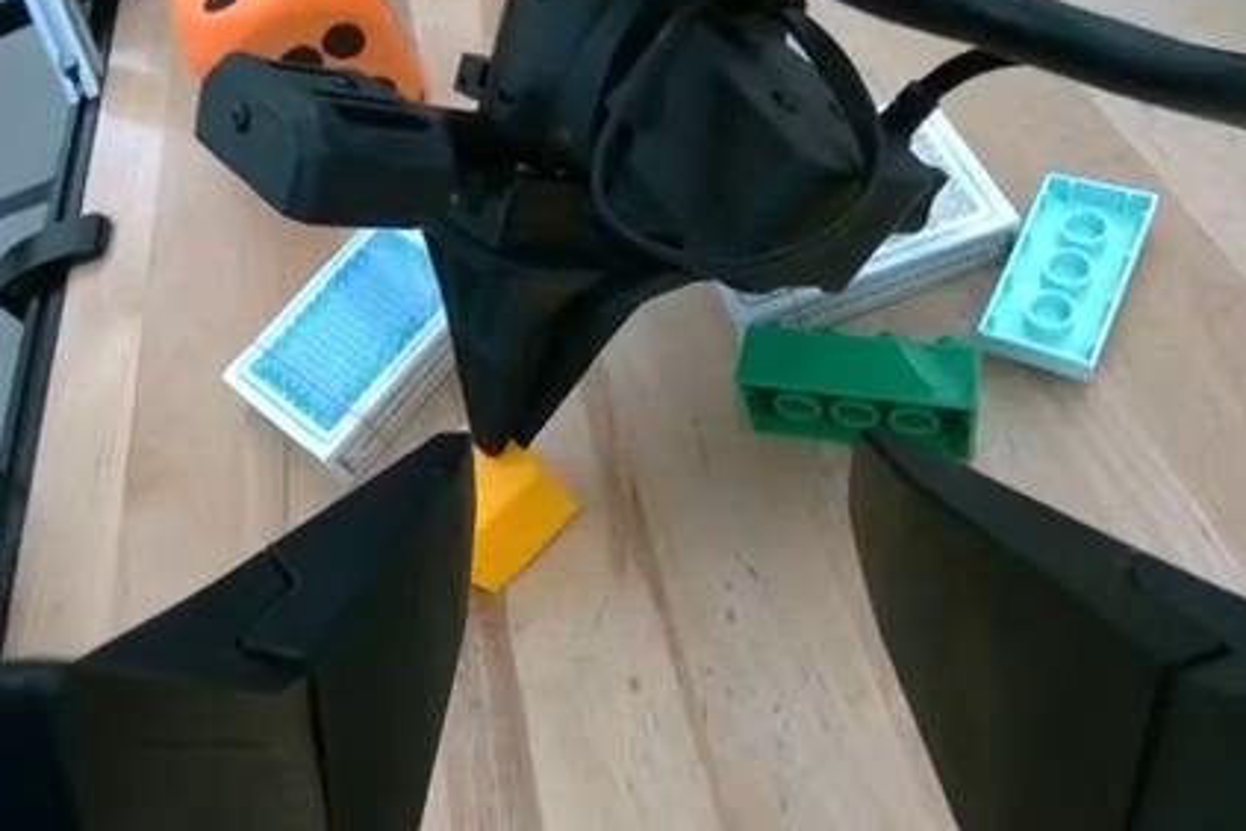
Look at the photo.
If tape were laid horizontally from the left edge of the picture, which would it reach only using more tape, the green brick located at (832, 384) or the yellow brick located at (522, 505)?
the green brick
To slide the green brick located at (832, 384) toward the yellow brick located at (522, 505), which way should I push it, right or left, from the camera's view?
left
